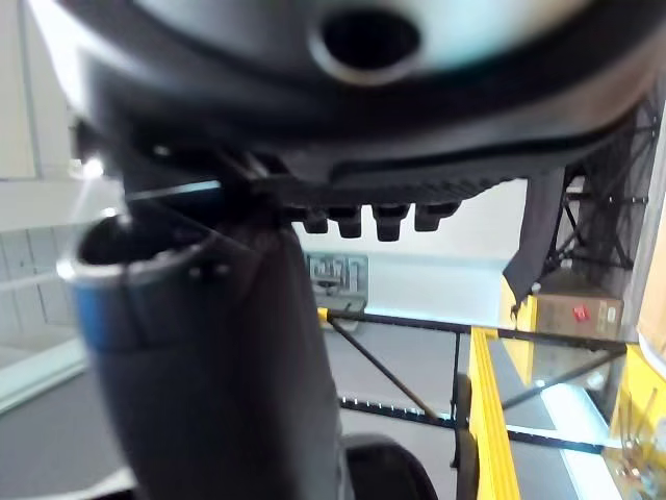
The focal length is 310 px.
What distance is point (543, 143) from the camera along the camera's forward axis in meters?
0.057

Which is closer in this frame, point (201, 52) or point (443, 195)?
point (201, 52)

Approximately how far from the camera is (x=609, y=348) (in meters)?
1.088

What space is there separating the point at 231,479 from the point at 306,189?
0.062 metres

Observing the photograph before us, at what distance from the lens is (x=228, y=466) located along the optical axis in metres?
0.064

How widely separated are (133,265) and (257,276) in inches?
0.77

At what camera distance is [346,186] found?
0.213ft

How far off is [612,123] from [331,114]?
0.168 feet

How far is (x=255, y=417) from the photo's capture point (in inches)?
2.42

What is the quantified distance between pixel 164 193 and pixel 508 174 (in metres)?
0.067

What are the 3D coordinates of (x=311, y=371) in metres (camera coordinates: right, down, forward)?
(-0.006, 0.026, 0.070)

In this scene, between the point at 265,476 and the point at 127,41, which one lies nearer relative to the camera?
the point at 127,41

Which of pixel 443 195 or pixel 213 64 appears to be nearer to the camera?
pixel 213 64

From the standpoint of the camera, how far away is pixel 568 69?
0.156 ft

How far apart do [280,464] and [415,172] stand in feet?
0.223

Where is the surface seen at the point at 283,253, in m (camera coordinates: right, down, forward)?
(-0.011, 0.000, 0.062)

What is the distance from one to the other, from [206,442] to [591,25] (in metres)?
0.094

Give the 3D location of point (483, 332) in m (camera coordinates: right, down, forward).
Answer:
(0.459, 0.248, 1.014)

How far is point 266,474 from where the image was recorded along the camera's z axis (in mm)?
67

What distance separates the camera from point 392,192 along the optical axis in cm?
6.9

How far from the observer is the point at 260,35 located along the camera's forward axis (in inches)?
1.72
